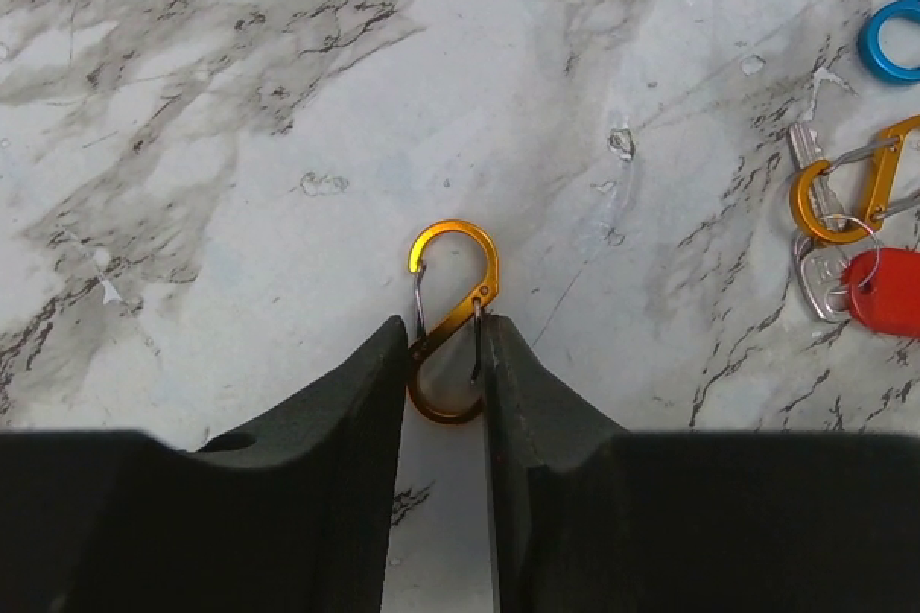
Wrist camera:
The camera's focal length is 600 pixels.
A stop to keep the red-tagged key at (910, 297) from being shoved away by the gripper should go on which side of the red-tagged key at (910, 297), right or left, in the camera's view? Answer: right
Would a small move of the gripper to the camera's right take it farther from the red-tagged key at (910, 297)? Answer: no
